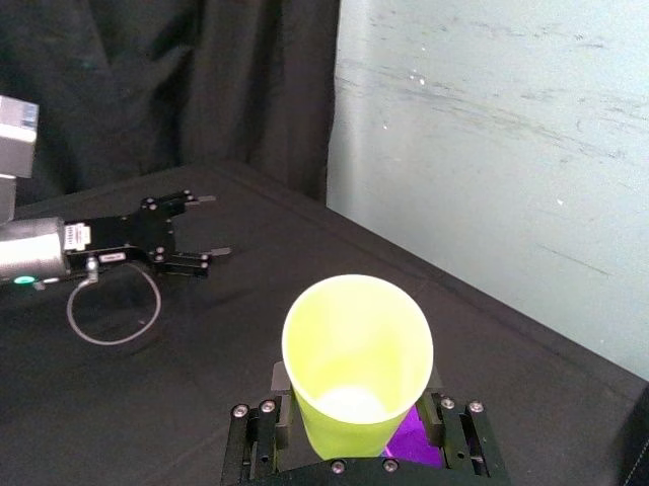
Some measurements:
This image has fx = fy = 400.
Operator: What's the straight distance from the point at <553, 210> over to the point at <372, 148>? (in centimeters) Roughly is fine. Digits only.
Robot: 44
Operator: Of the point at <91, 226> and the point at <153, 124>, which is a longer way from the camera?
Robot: point at <153, 124>
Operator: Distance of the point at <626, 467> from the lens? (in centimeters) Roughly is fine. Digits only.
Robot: 34
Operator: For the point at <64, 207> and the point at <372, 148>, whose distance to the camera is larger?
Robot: point at <372, 148>
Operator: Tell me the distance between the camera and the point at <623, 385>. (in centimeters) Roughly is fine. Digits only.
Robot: 41
